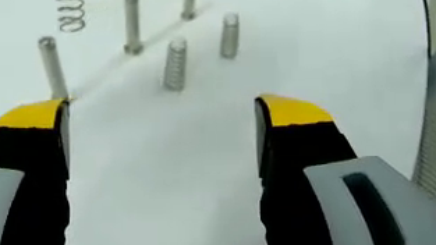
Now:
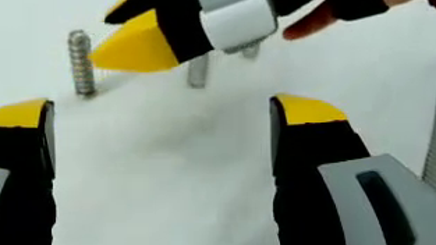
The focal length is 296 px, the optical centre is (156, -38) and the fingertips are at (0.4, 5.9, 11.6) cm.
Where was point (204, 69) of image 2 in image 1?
[181, 70]
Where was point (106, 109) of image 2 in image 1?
[83, 113]
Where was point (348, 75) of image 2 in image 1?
[332, 70]
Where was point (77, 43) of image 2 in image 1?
[47, 50]
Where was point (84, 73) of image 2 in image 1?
[56, 77]
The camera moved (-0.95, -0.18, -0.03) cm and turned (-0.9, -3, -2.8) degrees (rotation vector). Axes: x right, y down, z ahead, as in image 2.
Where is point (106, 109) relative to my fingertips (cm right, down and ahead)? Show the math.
Same point in image 1: (83, 113)
Lens distortion: too large to triangulate
Estimated depth: about 19.4 cm
Right of the camera: about -3.6 cm
Down from the camera: about 10.6 cm
From the fingertips = (right, down, depth) - fingertips = (-3.6, 10.6, 19.4) - (0.4, 5.9, 11.6) = (-4.0, 4.7, 7.8) cm
If I closed now, would that point be between the fingertips? no
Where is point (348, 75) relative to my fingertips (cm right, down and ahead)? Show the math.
Same point in image 1: (332, 70)
Lens distortion: too large to triangulate
Estimated depth: about 21.6 cm
Right of the camera: about 17.8 cm
Down from the camera: about 10.4 cm
From the fingertips = (right, down, depth) - fingertips = (17.8, 10.4, 21.6) - (0.4, 5.9, 11.6) = (17.4, 4.5, 10.0) cm
If I closed now, would that point be between the fingertips? no
